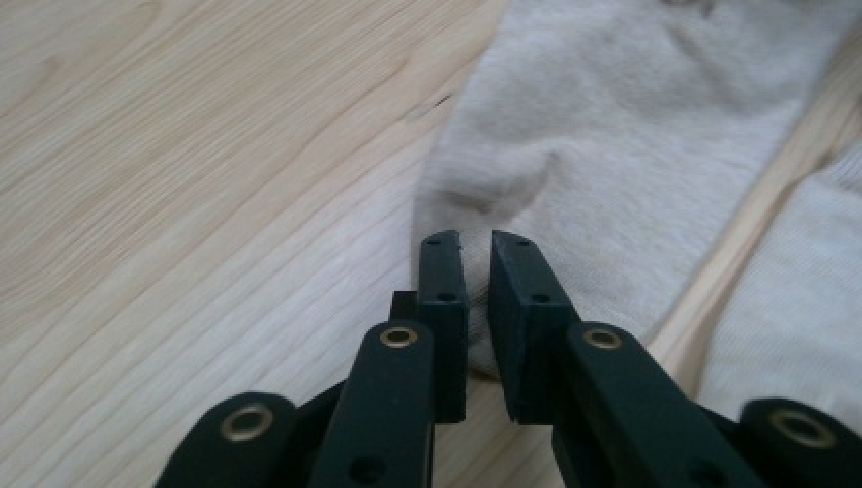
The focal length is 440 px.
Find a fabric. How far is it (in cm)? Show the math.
Position in the image: (629, 106)
Endpoints: (476, 69), (727, 220)
Apparent size = √((727 - 476)² + (220 - 69)²) = 293 px
True size ≈ 8.0 cm
Distance = focal length · true size / apparent size = 440 · 8.0 / 293 = 12.0 cm
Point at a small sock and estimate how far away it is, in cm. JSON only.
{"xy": [785, 346], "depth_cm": 10.4}
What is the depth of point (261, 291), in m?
0.122
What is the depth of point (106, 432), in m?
0.111
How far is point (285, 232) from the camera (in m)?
0.128
